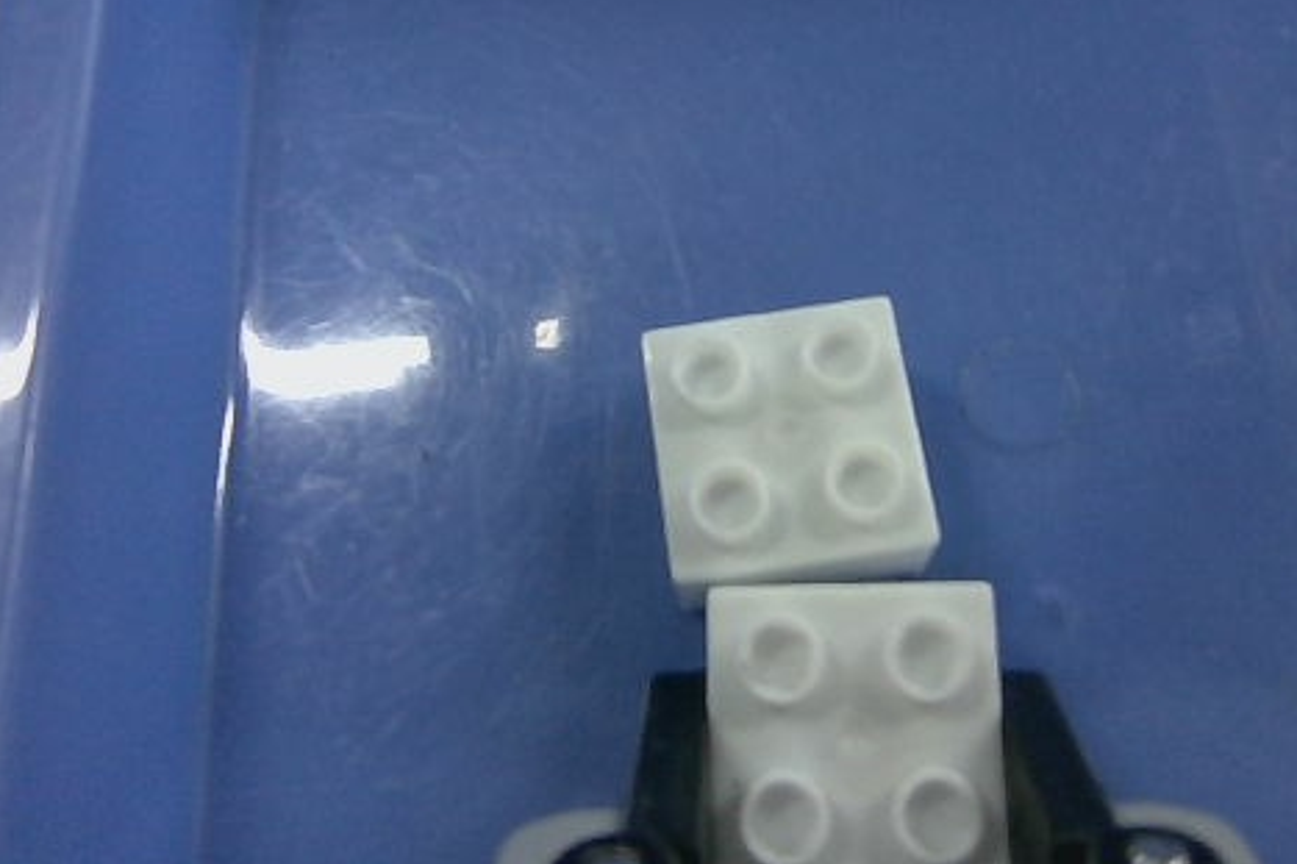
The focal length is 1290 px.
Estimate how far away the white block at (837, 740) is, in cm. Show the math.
True size ≈ 3.0 cm
Opposite edges: (708, 744), (997, 737)
Size in pixels = √((997 − 708)² + (744 − 737)²) = 289 px
Distance from the camera = focal length × true size / size in pixels = 1290 × 3.0 / 289 = 13.4 cm
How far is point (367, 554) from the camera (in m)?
0.171
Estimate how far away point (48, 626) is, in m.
0.145
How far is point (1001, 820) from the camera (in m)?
0.133
